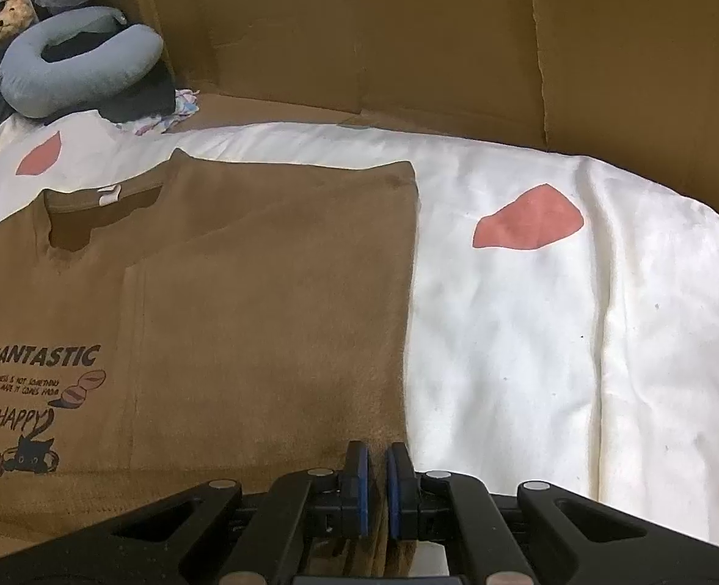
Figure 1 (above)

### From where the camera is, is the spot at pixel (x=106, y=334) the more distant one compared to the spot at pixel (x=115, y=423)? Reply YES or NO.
YES

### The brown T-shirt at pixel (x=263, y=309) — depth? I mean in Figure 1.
23.2 centimeters

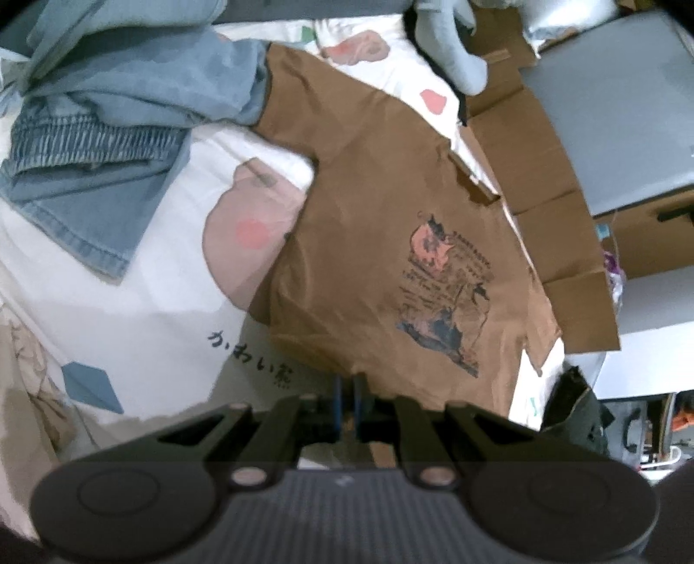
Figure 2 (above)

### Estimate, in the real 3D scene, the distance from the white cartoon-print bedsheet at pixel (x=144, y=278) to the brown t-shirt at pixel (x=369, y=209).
28.1 centimeters

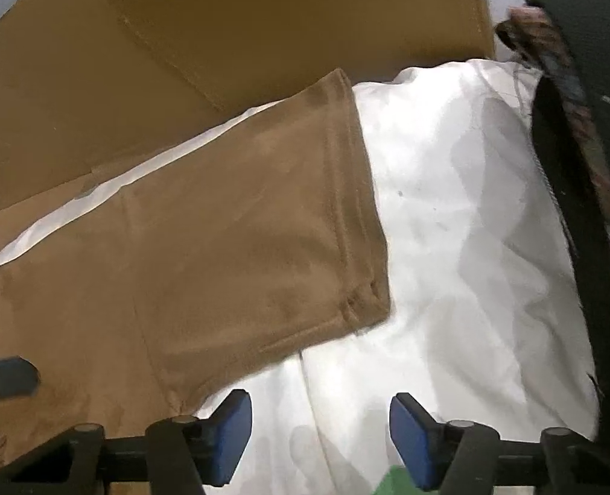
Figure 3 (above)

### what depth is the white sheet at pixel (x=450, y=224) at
21.1 centimeters

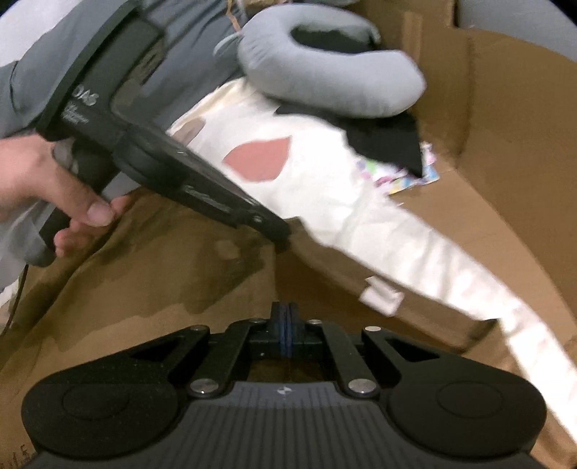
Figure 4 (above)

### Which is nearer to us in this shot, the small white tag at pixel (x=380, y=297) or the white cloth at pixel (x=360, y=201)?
the small white tag

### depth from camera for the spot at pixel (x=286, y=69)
28.2 centimeters

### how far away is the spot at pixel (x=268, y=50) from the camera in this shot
28.5 centimeters

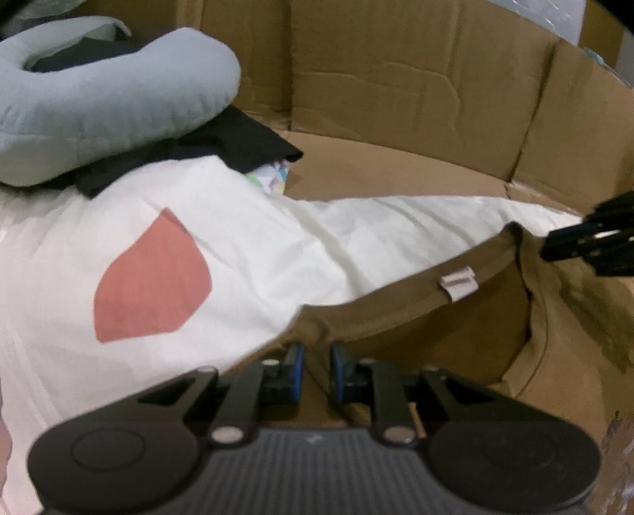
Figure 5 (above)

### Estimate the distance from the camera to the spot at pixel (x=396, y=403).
7.3 centimeters

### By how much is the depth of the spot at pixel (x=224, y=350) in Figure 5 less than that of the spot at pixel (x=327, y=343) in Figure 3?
6.6 centimeters

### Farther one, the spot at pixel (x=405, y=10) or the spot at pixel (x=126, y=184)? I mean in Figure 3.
the spot at pixel (x=126, y=184)

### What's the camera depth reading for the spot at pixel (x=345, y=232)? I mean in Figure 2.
37.8 centimeters

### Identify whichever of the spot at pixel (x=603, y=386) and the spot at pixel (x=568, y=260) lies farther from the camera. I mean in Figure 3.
the spot at pixel (x=568, y=260)

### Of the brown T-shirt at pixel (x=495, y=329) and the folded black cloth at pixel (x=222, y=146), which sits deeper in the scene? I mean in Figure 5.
the folded black cloth

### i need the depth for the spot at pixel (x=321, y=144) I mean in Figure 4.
26.4 centimeters

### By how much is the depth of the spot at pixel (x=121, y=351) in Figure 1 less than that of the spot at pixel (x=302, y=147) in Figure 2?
12.2 centimeters

